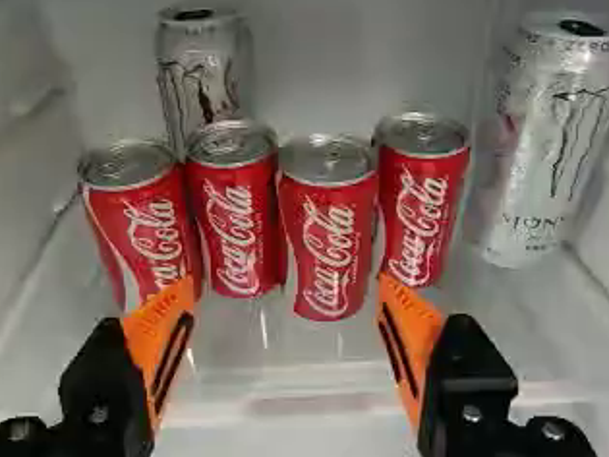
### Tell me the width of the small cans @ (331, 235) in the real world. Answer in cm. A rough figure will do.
5

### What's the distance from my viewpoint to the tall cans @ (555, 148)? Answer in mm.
254

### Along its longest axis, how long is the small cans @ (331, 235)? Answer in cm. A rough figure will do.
11

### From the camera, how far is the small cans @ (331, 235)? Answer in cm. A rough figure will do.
24

